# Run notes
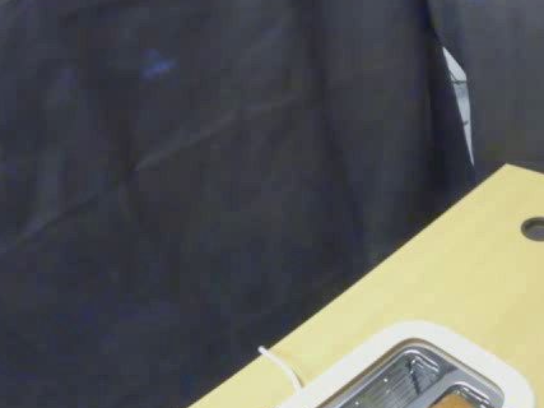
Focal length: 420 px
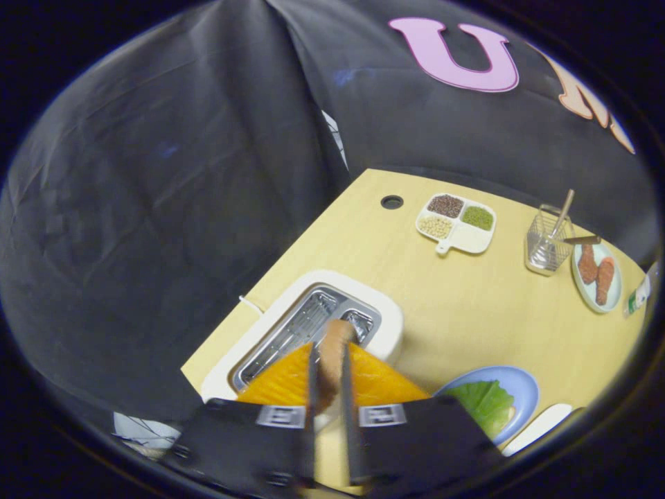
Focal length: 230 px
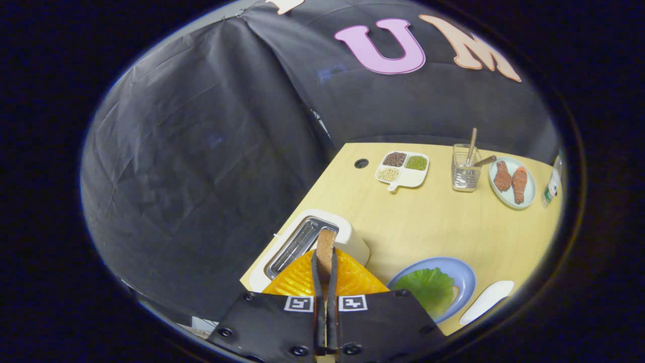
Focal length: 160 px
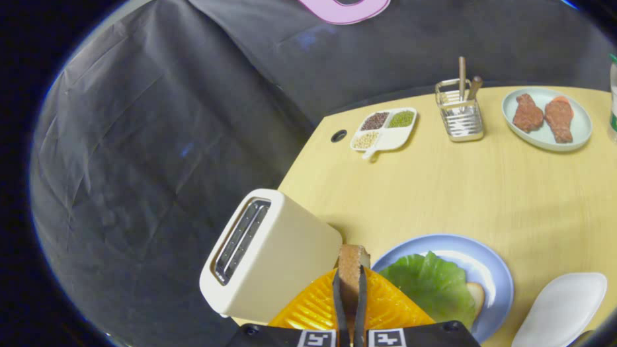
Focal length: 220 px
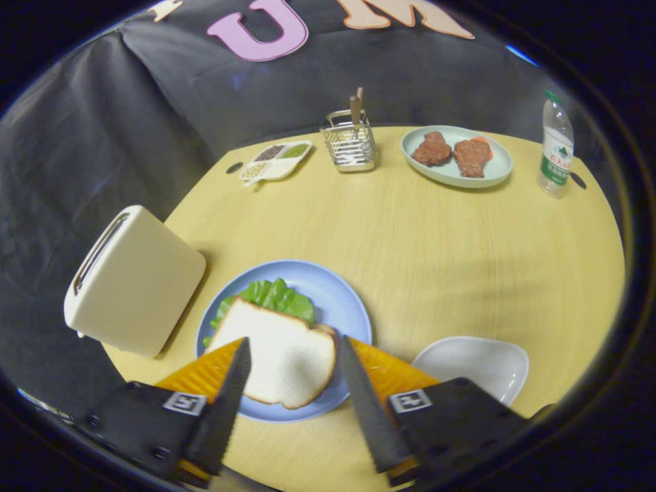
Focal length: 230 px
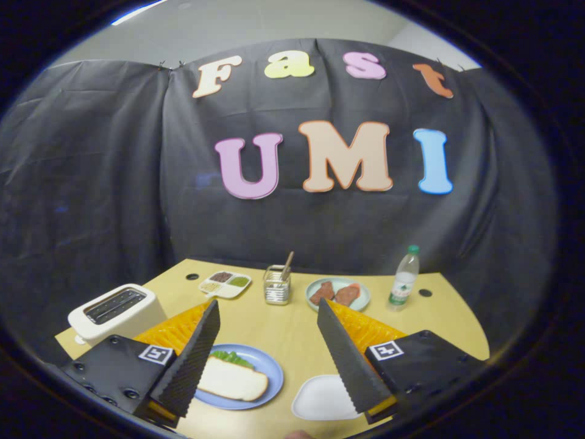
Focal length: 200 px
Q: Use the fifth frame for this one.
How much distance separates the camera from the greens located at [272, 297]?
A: It's 0.240 m away.
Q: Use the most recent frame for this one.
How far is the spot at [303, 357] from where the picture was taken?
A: Maybe 0.338 m.
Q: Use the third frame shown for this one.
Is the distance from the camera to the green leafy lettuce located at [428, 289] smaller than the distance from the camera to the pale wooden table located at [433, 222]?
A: Yep.
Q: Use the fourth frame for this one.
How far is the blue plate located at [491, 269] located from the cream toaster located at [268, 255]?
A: 0.275 m
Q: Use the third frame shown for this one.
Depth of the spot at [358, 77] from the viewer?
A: Estimated at 0.463 m.
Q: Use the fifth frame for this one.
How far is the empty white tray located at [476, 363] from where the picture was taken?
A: Its depth is about 0.154 m.
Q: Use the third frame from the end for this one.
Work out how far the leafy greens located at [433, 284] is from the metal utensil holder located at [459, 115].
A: Somewhere around 0.315 m.
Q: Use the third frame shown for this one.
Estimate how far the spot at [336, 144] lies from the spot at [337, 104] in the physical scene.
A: approx 0.238 m
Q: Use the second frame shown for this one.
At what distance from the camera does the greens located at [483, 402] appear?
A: Maybe 0.171 m.
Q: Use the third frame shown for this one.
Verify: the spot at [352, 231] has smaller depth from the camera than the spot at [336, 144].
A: Yep.
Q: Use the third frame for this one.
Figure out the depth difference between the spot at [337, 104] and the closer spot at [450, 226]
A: Close to 0.306 m.
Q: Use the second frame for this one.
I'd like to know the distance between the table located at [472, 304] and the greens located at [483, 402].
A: They're about 0.179 m apart.
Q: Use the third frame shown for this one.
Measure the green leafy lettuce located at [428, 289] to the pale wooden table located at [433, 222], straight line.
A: Roughly 0.184 m.
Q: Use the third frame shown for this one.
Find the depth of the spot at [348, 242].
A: Close to 0.217 m.
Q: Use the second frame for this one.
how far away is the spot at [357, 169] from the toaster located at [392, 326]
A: Just about 0.643 m.
